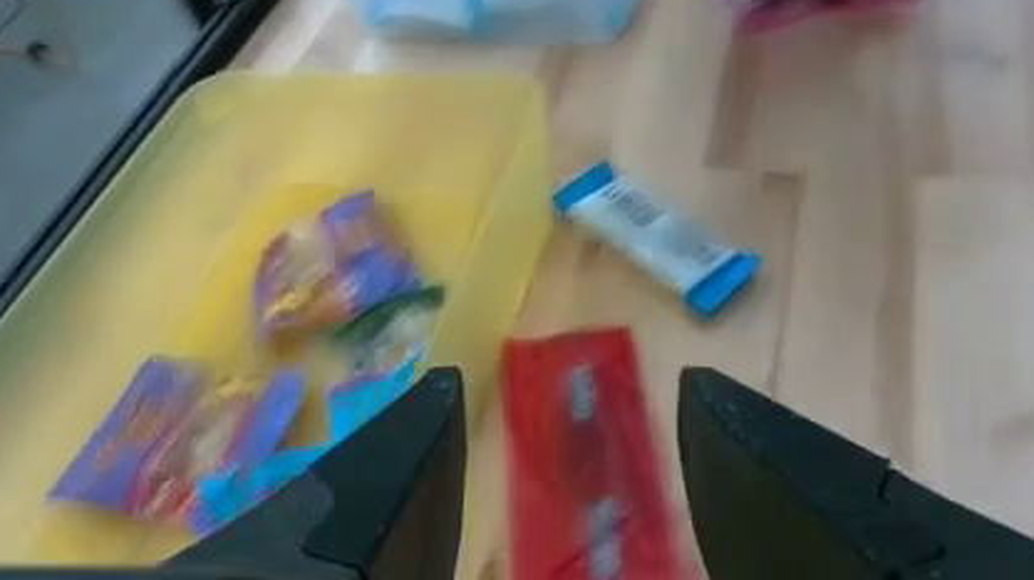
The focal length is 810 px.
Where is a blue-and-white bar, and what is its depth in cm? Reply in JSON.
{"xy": [655, 234], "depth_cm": 33.2}
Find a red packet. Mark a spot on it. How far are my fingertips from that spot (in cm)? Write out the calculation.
Where the fingertips would meet: at (575, 401), depth ≈ 11.0 cm
Red packet: at (581, 477), depth ≈ 27.6 cm
Forward = object depth - fingertip depth = 27.6 - 11.0 = 16.6 cm
Right of the fingertips ≈ 1.8 cm
Down from the fingertips ≈ 5.5 cm
Straight-line distance = sqrt(forward^2 + right^2 + down^2) = sqrt(16.6^2 + 1.8^2 + 5.5^2) = 17.6 cm
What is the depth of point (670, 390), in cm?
29.5
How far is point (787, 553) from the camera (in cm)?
7.4
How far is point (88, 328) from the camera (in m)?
0.352
